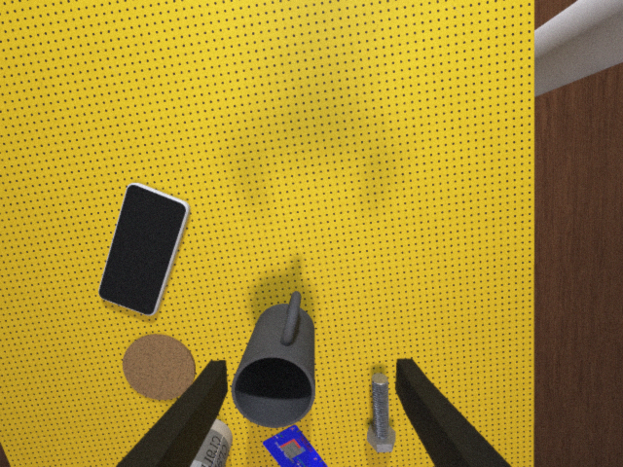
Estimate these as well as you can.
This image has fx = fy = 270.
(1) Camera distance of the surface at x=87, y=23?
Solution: The camera is 0.269 m from the surface at x=87, y=23.
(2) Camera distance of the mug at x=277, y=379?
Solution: The camera is 0.293 m from the mug at x=277, y=379.
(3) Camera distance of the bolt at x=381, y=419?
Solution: The camera is 0.321 m from the bolt at x=381, y=419.
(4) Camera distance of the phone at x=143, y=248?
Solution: The camera is 0.302 m from the phone at x=143, y=248.
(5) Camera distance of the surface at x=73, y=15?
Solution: The camera is 0.268 m from the surface at x=73, y=15.
